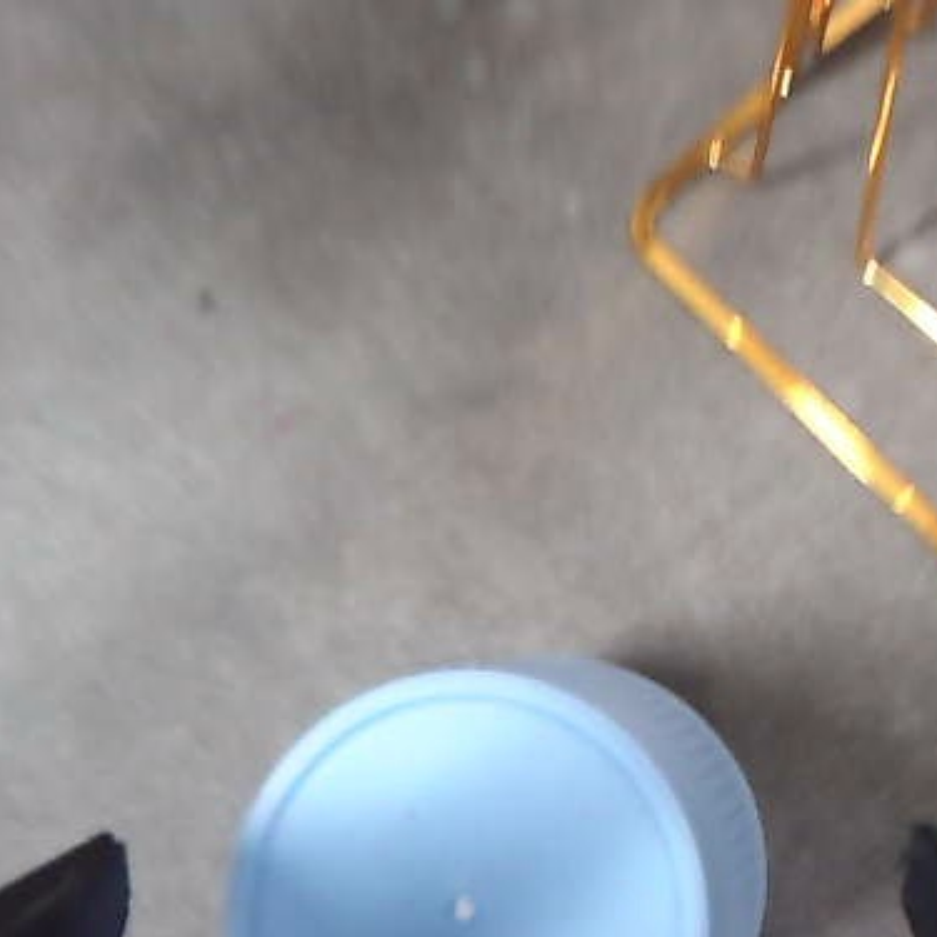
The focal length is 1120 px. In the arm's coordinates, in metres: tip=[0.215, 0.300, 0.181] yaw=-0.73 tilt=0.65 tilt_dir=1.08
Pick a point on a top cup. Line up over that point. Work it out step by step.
Top cup: at (468, 913)
Where the gripper would land: (542, 869)
Error right in the picture ~ -0.009 m
Error up in the picture ~ -0.005 m
Picture right, in the arm's axes = (cos(yaw), sin(yaw)) = (cos(-0.73), sin(-0.73)) = (0.745, -0.667)
Picture up, in the arm's axes = (-sin(yaw), cos(yaw)) = (0.667, 0.745)
Move = error right * picture right + error up * picture up = -0.009 * (0.745, -0.667) + (-0.005) * (0.667, 0.745) = (-0.010, 0.002) m
Target = tip + move = (0.215, 0.300) + (-0.010, 0.002) = (0.205, 0.302) m
Distance to move = sqrt((-0.010)**2 + 0.002**2) = 0.010 m
Lined up already (within 0.02 m)? 0.010 < 0.02, so yes
